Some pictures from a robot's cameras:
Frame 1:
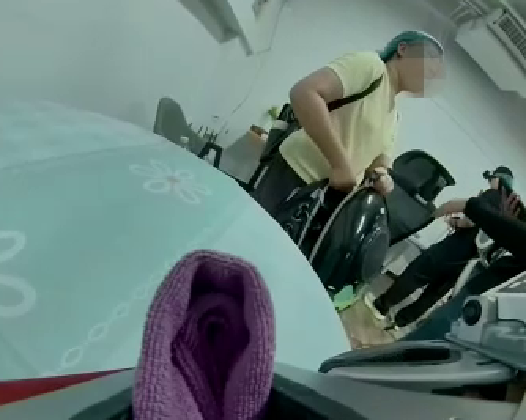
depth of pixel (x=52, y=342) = 104mm.
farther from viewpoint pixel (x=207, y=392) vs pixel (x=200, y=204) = Pixel (x=200, y=204).
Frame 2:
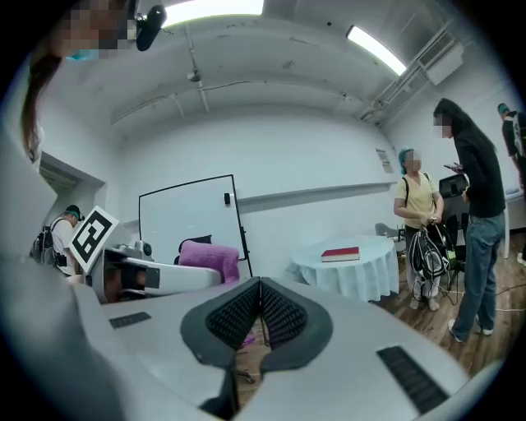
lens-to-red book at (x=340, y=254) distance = 789mm.
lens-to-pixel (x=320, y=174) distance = 1556mm.
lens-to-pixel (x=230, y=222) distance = 1174mm.
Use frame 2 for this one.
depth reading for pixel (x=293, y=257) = 1183mm.
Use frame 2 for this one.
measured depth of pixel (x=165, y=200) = 1127mm.
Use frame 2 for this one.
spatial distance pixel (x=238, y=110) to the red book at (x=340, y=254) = 2293mm.
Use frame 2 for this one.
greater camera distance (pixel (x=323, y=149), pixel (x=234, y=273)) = Pixel (x=323, y=149).
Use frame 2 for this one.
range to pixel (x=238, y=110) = 1613mm.
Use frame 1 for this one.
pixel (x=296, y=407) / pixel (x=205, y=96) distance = 2328mm.
